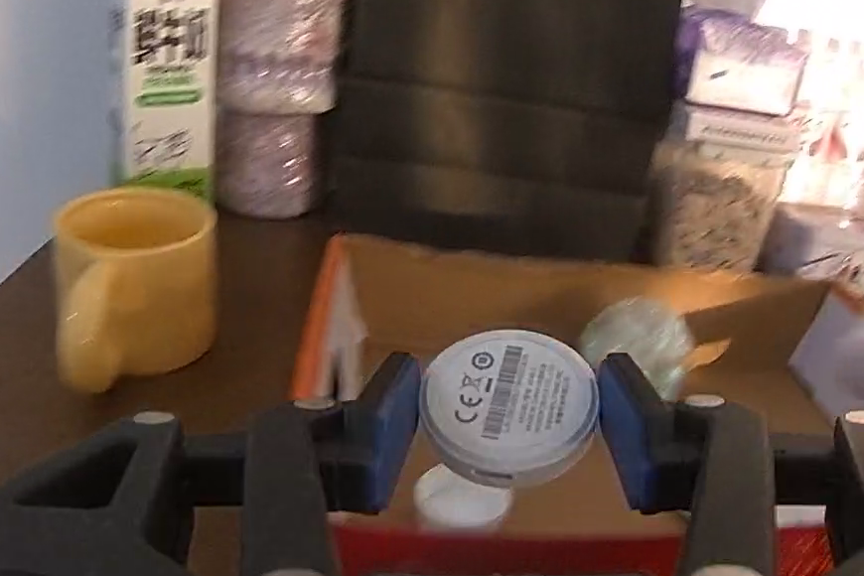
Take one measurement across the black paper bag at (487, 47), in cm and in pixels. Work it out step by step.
True size ≈ 26.3 cm
Edges: (347, 22), (674, 81)
Size in the image = √((674 - 347)² + (81 - 22)²) = 332 px
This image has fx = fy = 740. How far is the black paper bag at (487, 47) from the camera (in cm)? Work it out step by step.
Distance from the camera = focal length · true size / size in the image = 740 · 26.3 / 332 = 58.6 cm
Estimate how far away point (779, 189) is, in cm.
61.9
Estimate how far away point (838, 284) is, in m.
0.461
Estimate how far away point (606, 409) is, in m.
0.126
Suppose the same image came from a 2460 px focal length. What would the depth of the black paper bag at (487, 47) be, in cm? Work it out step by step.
Distance from the camera = focal length · true size / size in the image = 2460 · 26.3 / 332 = 194.9 cm
